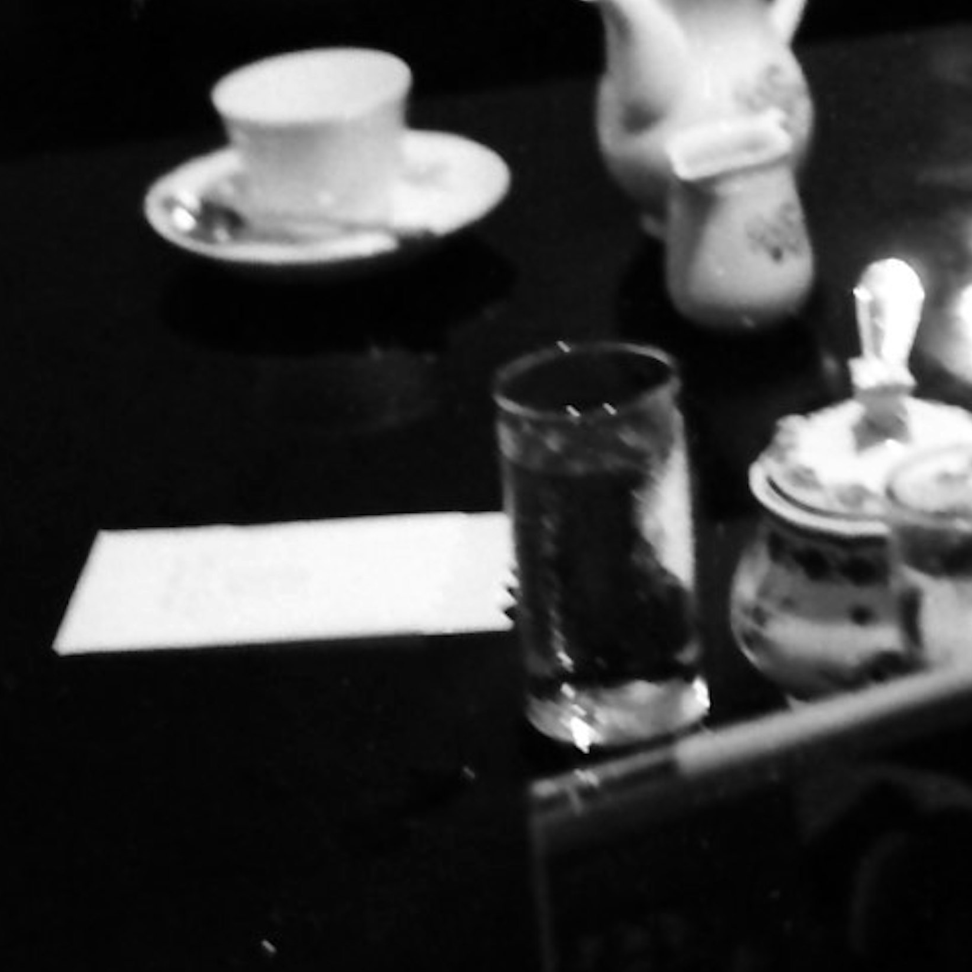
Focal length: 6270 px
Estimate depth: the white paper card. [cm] 187 cm
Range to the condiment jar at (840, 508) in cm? 183 cm
